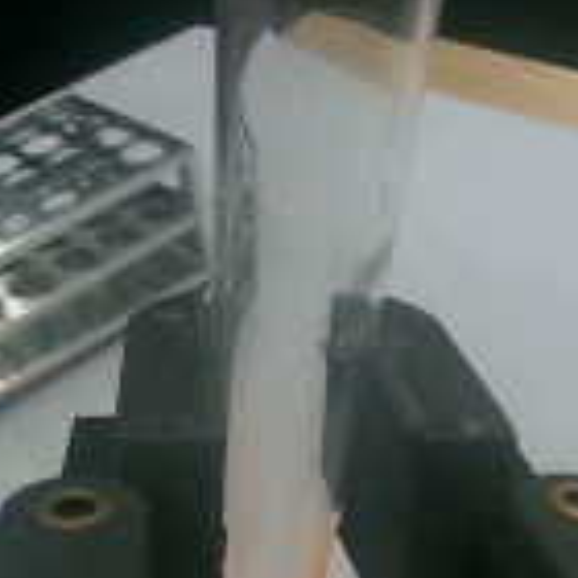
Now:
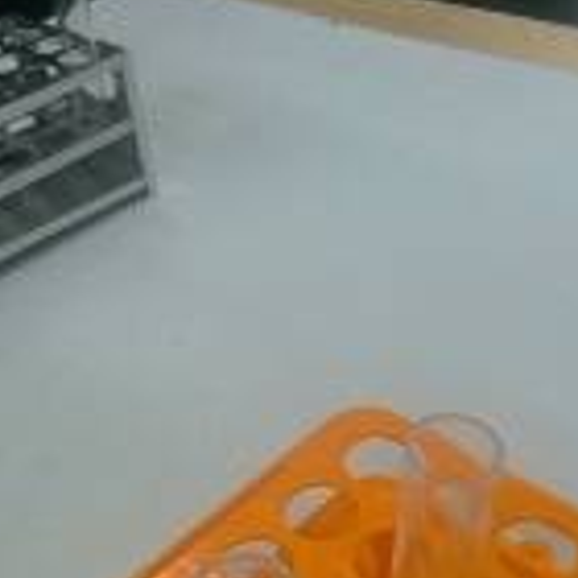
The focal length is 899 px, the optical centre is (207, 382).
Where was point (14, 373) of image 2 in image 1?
hidden
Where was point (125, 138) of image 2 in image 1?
[190, 233]
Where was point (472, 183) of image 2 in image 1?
[554, 284]
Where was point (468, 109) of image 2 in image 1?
[546, 193]
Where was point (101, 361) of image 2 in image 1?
hidden
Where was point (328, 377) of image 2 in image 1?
hidden
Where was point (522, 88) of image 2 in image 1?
out of view
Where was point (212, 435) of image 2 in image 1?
out of view
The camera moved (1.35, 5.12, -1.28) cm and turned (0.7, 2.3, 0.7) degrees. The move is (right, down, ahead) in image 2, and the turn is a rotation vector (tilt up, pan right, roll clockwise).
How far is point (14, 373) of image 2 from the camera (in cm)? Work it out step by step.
In image 1: hidden, so can't triangulate
Estimated depth ≈ 35.3 cm
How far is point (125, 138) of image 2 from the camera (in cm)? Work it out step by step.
In image 1: (190, 233)
Lens distortion: small
Corrected for the turn = (190, 233) rotated by (-0.7, -2.3, -0.7) degrees = (152, 244)
Parallax in y = 244 − 138 = 106 px
Pixels from centre = 244 − 382 = -138 px
Depth = (focal length × move down − pixels from centre × move ahead) / parallax = (899 × 5.12 − (-138) × (-1.28)) / 106 = (4602.88 − 176.64) / 106 = 4426.24 / 106 = 41.8 cm
